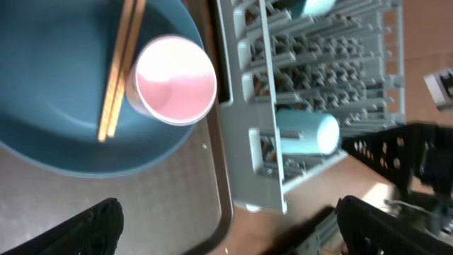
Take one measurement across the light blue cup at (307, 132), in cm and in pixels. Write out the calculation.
True size ≈ 6.2 cm
Edge pixels: (307, 112), (307, 154)
Size in pixels = 154 - 112 = 42 px
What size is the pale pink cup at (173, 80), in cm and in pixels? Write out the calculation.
True size ≈ 7.6 cm
Edge pixels: (136, 62), (214, 101)
Size in pixels = √((214 - 136)² + (101 - 62)²) = 87 px
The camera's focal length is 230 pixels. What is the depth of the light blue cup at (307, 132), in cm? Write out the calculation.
Distance from the camera = focal length · true size / size in pixels = 230 · 6.2 / 42 = 34.0 cm
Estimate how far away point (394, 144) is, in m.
0.222
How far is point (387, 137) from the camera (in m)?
0.227
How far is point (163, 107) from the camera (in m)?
0.246
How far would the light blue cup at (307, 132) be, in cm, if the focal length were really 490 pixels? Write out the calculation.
Distance from the camera = focal length · true size / size in pixels = 490 · 6.2 / 42 = 72.3 cm
